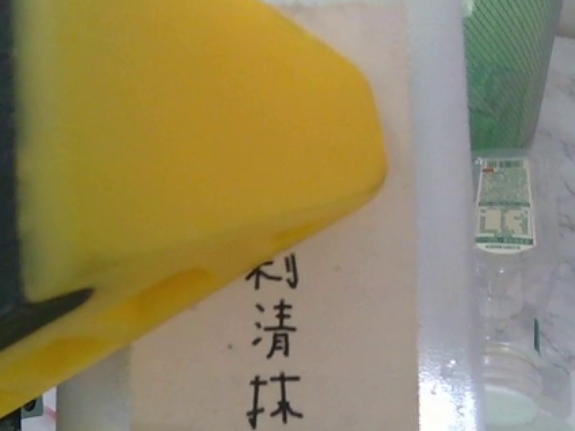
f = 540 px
(1) From where this photo was taken, how far away is point 414,342?
Solution: About 63 mm.
(2) If I'm looking through this camera, how far away is point 379,117?
Solution: About 68 mm.
(3) Where along the depth axis is point 319,396, counting from the camera?
Solution: About 62 mm.
(4) i need the depth for point 122,396
Solution: About 62 mm.
(5) Point 387,202 — depth?
Solution: About 65 mm.
